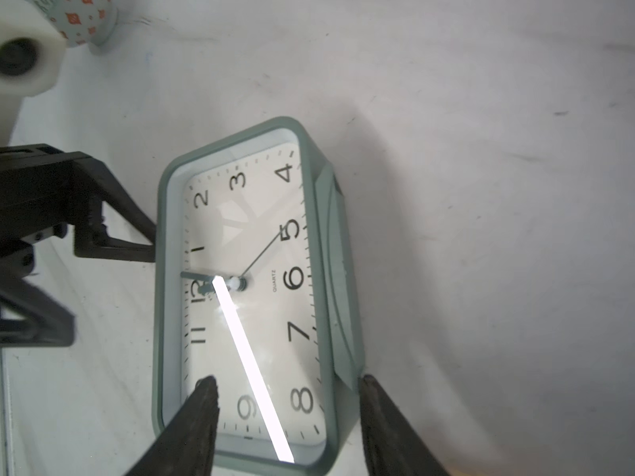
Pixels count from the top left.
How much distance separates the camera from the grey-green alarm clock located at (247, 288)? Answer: 12.7cm
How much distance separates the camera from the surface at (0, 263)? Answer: 9.3cm
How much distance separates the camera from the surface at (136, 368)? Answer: 18.3cm
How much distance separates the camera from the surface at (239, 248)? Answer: 13.3cm
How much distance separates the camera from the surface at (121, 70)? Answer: 25.1cm
